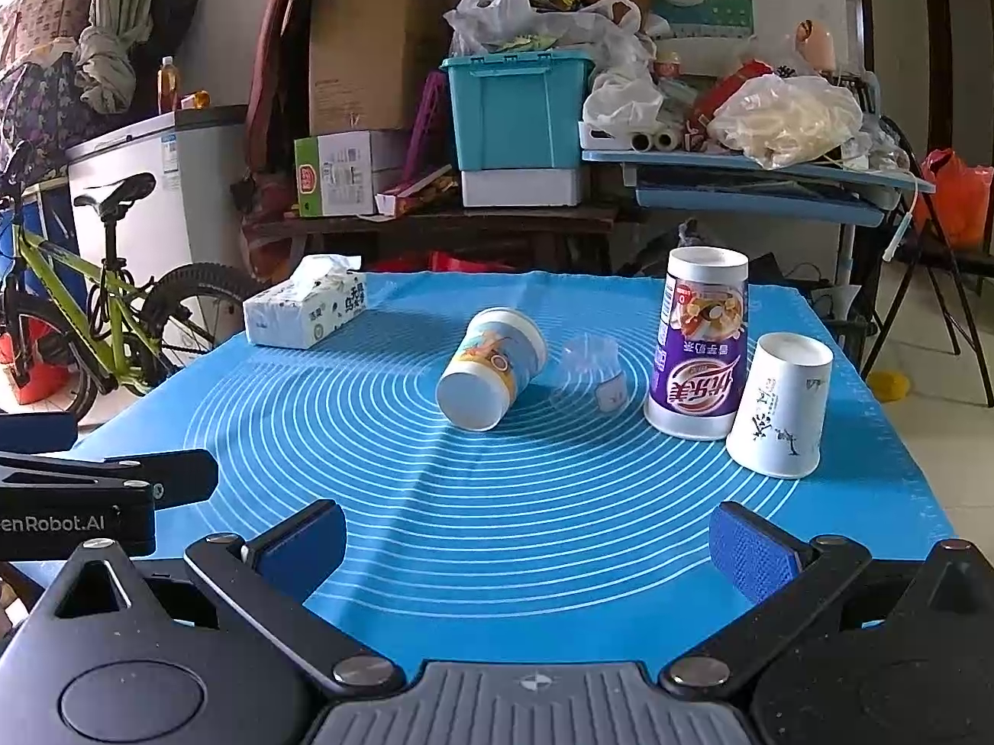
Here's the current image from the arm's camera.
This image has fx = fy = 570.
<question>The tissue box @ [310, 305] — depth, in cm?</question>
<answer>The tissue box @ [310, 305] has a depth from the camera of 54.6cm.</answer>
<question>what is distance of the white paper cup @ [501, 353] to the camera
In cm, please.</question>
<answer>The white paper cup @ [501, 353] appears at a camera distance of 39.9cm.</answer>
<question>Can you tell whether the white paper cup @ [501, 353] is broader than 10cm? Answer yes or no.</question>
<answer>no</answer>
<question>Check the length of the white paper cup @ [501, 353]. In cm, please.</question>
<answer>The span of the white paper cup @ [501, 353] along its longest direction is 9.8cm.</answer>
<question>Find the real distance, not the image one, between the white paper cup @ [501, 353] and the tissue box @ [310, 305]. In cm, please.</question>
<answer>The Euclidean distance from the white paper cup @ [501, 353] to the tissue box @ [310, 305] measures 25.9cm.</answer>
